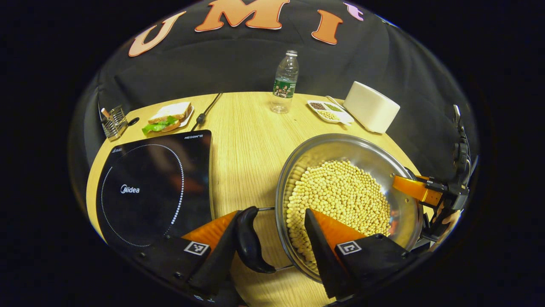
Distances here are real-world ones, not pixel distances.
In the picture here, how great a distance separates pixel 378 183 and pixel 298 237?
0.654 ft

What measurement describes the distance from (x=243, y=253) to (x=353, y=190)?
193mm

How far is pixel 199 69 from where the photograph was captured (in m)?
0.37

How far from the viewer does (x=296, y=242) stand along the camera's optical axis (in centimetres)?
12.0

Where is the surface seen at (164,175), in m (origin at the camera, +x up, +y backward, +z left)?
(-0.030, -0.132, 0.139)

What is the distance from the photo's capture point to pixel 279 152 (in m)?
0.24

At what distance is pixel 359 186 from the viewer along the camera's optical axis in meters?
0.20

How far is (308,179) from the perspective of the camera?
19.2 centimetres

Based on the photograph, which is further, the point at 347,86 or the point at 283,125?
the point at 347,86

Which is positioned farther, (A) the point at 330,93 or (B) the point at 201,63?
(A) the point at 330,93

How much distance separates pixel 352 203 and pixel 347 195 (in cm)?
1.8

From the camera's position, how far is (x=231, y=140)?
9.72 inches

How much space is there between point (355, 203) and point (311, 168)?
0.10 meters

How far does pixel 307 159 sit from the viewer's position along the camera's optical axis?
187 mm

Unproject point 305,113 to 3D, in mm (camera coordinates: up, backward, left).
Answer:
(138, -369, -94)

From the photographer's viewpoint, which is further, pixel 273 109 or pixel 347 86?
pixel 347 86

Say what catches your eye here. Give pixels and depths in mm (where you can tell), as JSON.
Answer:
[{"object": "wire holder", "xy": [111, 121]}, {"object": "steel pot", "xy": [340, 147], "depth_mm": 208}, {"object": "water bottle", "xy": [284, 83]}, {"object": "white box-shaped appliance", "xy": [370, 111], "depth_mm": 337}, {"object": "black cable", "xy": [200, 119]}, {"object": "black induction cooktop", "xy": [145, 187]}]

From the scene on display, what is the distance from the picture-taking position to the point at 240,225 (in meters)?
0.10
